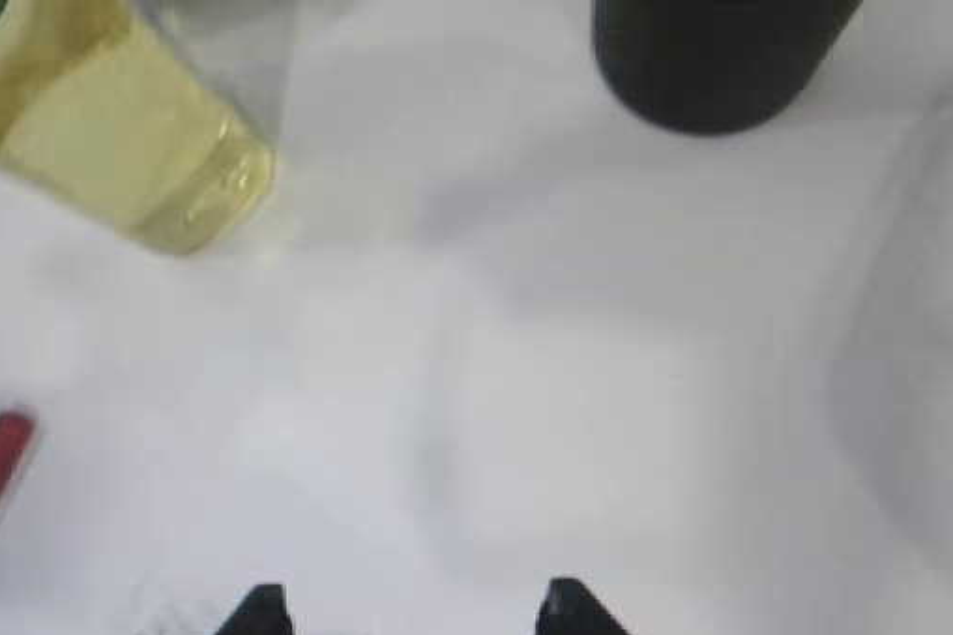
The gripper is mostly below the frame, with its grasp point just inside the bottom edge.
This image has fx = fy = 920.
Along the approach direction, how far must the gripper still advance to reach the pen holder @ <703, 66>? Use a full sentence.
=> Along where the gripper points, the separation between its tips and the pen holder @ <703, 66> is 18.6 centimeters.
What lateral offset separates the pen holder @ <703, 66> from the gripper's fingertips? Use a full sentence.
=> To be in line with the pen holder @ <703, 66>, the fingertips should slide 9.0 centimeters to the right.
